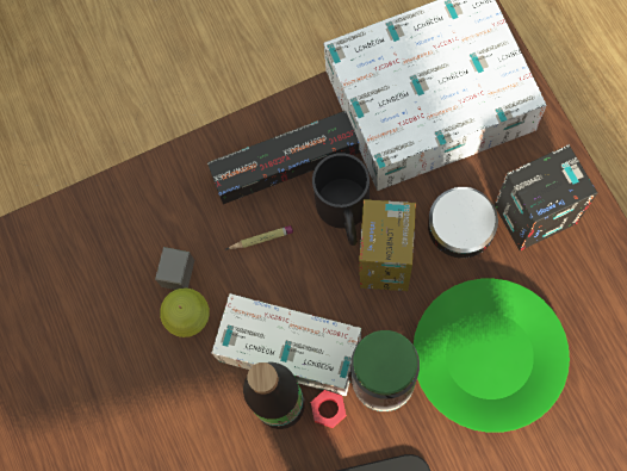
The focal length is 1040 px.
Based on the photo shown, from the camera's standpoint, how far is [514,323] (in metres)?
1.279

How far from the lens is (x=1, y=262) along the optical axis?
133.7 cm

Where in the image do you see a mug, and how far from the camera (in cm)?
[341,188], 133.8 cm

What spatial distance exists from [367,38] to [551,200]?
312mm

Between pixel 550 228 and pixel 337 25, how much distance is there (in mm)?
1237

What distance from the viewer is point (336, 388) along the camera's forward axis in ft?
4.000

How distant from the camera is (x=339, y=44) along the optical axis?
4.283 ft

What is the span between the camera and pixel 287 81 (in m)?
2.347

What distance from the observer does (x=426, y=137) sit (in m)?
1.265

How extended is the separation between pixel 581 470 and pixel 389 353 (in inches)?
11.51

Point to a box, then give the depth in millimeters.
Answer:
[283, 156], 1315 millimeters

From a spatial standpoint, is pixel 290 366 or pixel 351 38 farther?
pixel 351 38

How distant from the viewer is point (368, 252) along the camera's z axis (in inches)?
46.35

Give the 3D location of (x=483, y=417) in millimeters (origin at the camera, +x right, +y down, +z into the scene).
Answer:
(202, 217, 1241)

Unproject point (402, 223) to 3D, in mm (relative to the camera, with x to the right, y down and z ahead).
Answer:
(101, -14, 1185)

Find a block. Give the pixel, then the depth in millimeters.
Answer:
(174,268), 1277 millimeters

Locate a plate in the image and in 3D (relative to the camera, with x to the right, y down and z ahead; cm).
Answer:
(491,355), at (21.7, 14.6, 126.9)

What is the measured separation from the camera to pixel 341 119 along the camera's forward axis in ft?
4.348

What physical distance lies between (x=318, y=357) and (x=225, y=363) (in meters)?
0.132
